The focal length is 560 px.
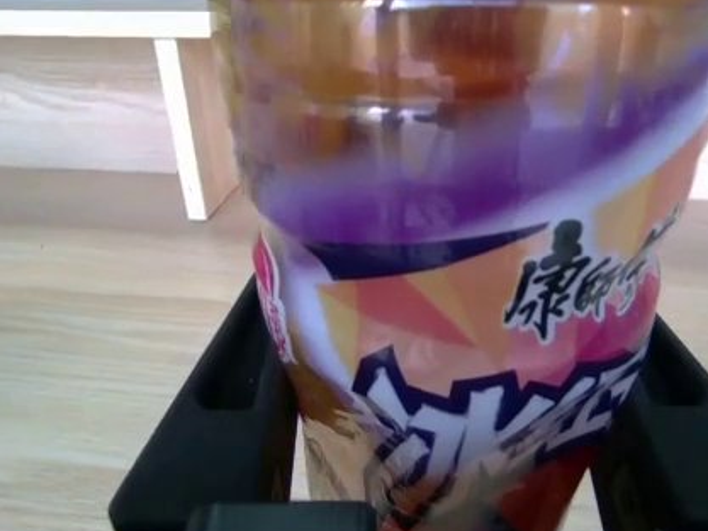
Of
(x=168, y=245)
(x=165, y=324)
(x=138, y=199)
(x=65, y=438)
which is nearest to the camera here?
(x=65, y=438)

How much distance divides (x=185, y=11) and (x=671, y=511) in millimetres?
476

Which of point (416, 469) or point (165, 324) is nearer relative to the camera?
point (416, 469)

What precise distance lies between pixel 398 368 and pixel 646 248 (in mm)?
35

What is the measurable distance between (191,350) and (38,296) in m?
0.146

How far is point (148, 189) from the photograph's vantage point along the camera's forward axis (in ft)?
1.950

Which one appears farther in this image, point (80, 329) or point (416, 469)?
point (80, 329)

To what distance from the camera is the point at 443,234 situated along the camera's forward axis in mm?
62

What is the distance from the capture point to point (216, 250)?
1.553 feet

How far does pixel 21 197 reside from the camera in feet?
1.938

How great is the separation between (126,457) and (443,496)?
0.832 ft

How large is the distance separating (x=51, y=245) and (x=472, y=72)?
51.7cm

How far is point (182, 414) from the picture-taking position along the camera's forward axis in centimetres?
8.2

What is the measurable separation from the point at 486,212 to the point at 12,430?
1.092 feet

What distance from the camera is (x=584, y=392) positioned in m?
0.075

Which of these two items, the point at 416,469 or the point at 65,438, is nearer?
the point at 416,469

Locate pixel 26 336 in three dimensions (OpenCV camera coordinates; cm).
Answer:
(-21.5, 4.7, 38.3)

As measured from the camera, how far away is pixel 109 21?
452 millimetres

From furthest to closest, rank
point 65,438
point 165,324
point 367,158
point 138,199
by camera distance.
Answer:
1. point 138,199
2. point 165,324
3. point 65,438
4. point 367,158

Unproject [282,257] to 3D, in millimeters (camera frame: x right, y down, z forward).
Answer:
(-9, -1, 73)

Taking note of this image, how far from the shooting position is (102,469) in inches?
11.24

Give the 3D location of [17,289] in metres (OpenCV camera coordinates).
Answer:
(-0.252, 0.018, 0.437)

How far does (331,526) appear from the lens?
0.204ft
